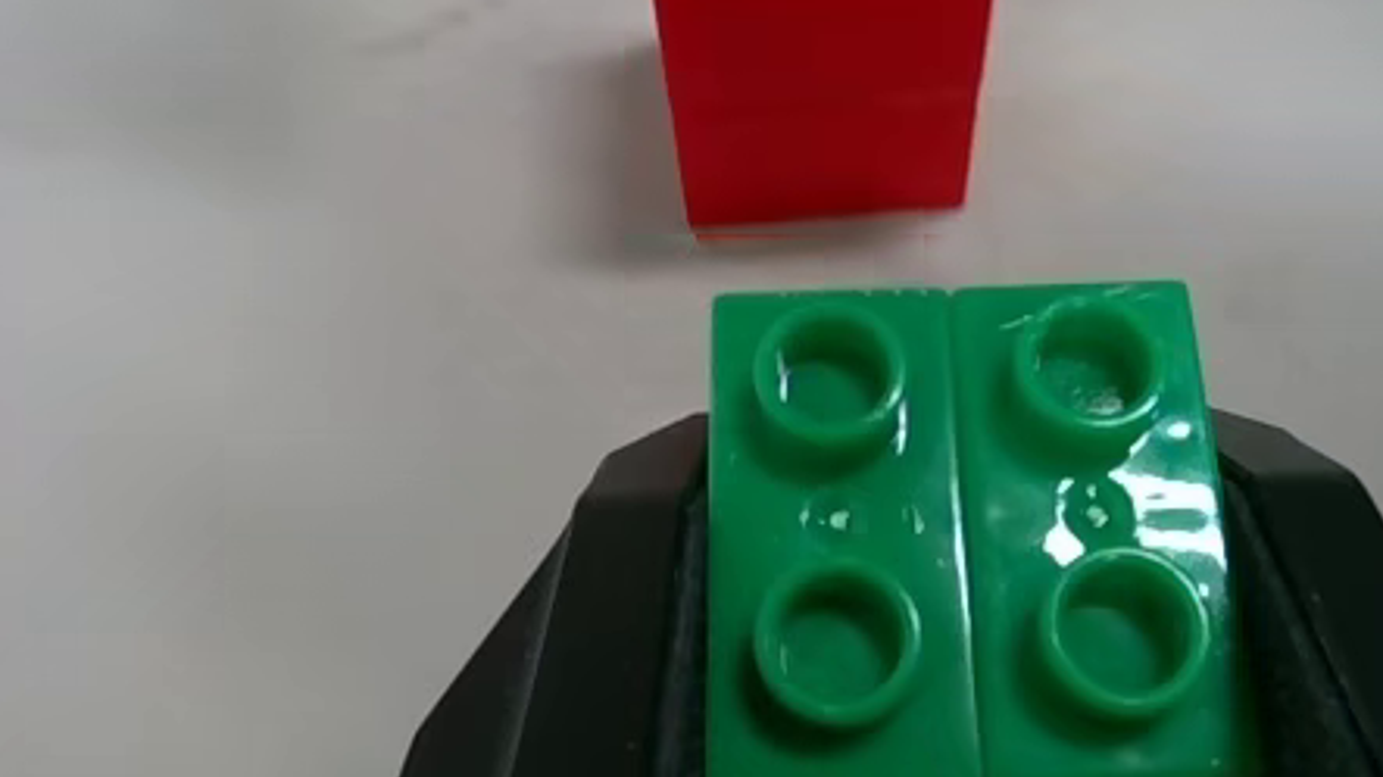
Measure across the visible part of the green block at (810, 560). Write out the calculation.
Physical span ≈ 1.5 cm
Endpoints: (710, 560), (959, 560)
Span in the image = 959 - 710 = 249 px
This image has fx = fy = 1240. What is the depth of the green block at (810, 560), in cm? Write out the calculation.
Depth = focal length × physical span / span in the image = 1240 × 1.5 / 249 = 7.5 cm
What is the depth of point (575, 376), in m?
0.122
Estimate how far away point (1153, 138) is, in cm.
13.9
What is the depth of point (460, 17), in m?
0.148
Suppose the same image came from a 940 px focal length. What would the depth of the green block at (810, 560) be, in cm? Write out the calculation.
Depth = focal length × physical span / span in the image = 940 × 1.5 / 249 = 5.7 cm
